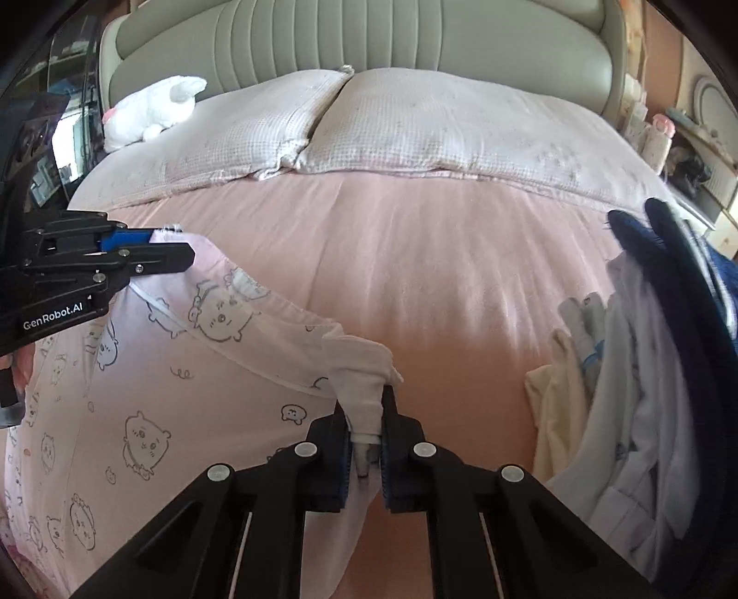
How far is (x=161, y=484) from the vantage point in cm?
12.1

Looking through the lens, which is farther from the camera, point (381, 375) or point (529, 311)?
point (529, 311)

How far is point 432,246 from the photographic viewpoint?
0.245 m

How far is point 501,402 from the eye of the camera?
16.1 centimetres

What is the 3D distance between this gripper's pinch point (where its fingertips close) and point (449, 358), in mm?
74

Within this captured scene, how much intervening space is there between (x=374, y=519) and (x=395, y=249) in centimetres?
20.7

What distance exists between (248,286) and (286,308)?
37mm

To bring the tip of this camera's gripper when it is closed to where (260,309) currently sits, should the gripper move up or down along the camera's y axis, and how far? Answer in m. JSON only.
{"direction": "up", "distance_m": 0.040}

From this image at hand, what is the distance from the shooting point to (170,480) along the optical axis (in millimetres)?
123

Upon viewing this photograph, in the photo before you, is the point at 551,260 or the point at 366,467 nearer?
the point at 366,467

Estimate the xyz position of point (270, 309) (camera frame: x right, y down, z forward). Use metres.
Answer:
(-0.069, -0.003, 0.190)

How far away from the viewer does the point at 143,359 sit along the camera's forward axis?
162 millimetres

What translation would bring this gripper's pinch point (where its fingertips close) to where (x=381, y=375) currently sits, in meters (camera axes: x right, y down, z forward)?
(0.003, -0.013, -0.023)

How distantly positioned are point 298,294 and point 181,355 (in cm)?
10.2

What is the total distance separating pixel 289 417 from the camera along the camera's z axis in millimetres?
147

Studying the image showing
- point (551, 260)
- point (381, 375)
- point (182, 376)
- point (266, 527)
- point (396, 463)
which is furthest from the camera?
point (551, 260)

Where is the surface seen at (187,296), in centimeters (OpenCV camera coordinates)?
(-14.0, -1.3, 18.6)

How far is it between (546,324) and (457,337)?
0.077 meters

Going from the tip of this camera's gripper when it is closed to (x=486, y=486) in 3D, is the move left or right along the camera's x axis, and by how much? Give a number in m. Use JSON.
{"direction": "right", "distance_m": 0.030}

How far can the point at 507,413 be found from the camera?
0.512 ft

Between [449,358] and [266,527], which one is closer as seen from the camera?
[266,527]

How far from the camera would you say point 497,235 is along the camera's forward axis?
0.249m

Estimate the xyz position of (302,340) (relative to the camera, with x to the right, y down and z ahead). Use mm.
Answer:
(-41, 16, 172)

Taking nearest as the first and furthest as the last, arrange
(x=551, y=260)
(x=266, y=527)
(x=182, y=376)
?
(x=266, y=527)
(x=182, y=376)
(x=551, y=260)

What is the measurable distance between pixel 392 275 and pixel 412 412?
11.0cm

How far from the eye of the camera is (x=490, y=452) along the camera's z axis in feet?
0.469

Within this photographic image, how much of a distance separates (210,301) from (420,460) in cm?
18.2
